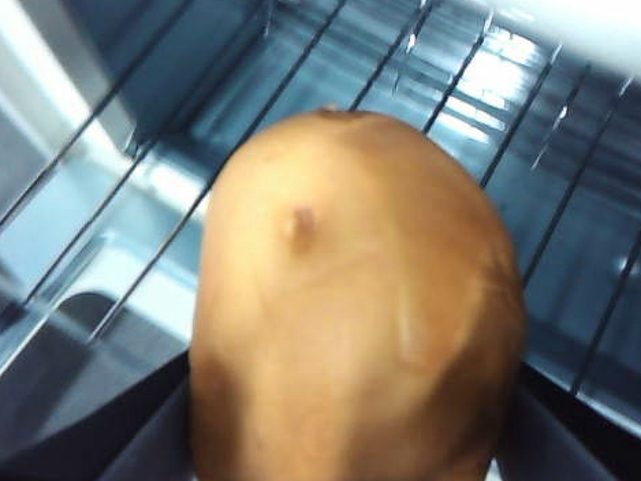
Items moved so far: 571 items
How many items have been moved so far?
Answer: So far, 571 items have been moved.
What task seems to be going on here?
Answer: A gripper seems to be holding a potato over a wire rack, either picking it up or putting it down.
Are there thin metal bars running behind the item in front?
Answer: Yes, there are several thin bars.
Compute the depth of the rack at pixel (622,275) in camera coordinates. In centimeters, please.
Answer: 24.3 centimetres.
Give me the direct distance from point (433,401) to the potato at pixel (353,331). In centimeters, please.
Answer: 1.5 centimetres.
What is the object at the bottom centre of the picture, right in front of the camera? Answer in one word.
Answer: Potato
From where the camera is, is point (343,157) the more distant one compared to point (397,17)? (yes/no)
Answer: No.
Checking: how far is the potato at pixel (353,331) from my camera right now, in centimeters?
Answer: 8.3 centimetres.
